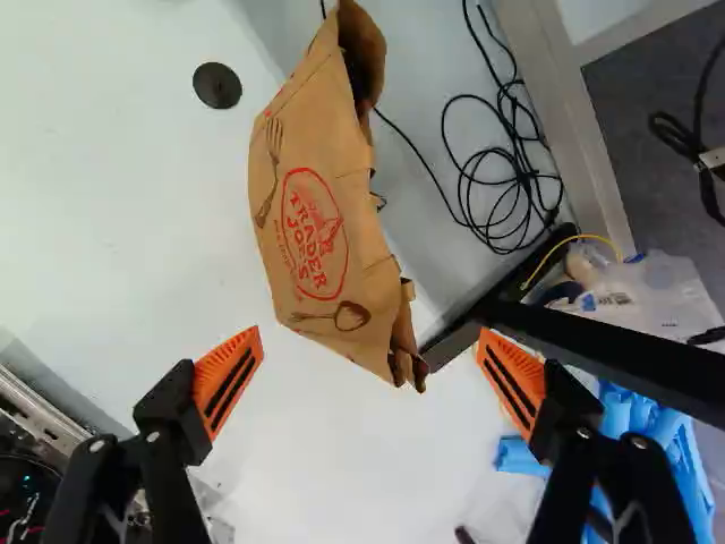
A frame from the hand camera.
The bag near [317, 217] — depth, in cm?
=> 31.7 centimeters
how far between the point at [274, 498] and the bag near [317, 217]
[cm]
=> 63.2 centimeters
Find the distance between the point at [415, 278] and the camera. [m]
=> 0.645 meters
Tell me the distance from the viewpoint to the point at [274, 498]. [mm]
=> 589 millimeters
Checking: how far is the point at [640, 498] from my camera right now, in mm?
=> 84 millimeters
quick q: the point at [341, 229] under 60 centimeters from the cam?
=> Yep
